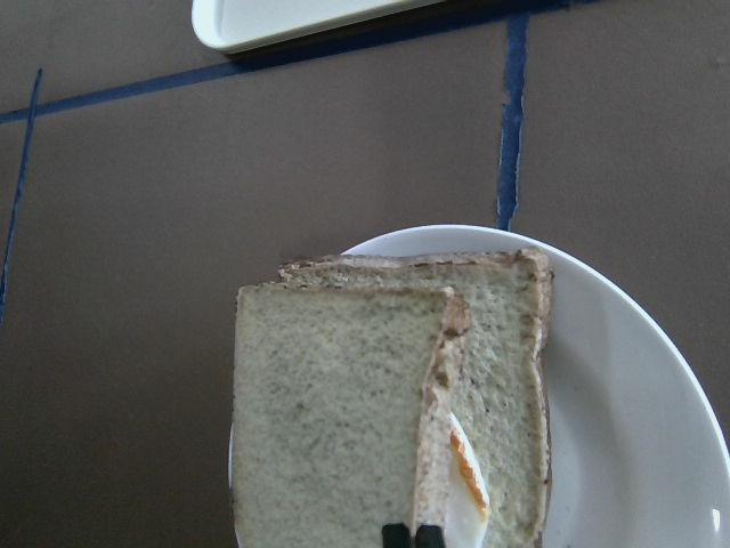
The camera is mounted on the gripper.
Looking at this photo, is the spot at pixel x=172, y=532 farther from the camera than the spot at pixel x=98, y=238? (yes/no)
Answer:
no
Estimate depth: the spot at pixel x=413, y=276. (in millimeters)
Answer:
197
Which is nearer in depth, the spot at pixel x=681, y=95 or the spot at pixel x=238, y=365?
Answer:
spot at pixel x=238, y=365
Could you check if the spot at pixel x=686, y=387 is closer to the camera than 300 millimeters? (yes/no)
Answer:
yes
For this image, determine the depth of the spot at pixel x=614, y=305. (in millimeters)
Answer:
181
